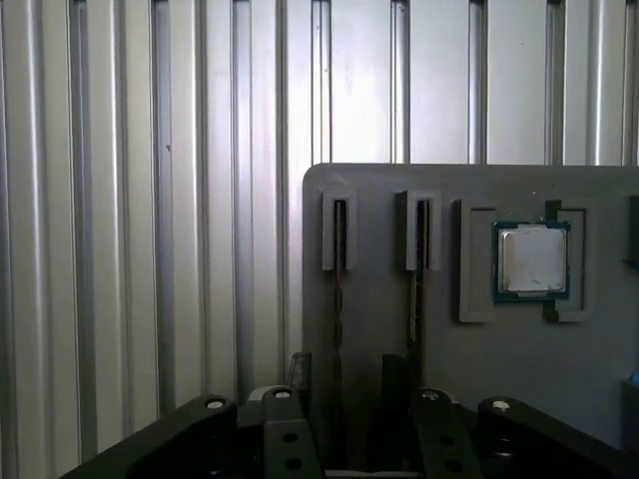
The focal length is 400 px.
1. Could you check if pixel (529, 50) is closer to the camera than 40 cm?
yes
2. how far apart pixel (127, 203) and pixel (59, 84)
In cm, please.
roughly 6.7 cm
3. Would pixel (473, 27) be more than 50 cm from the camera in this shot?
no
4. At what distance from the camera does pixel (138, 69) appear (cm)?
roughly 19.4 cm
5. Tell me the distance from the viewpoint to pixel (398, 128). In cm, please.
roughly 19.7 cm
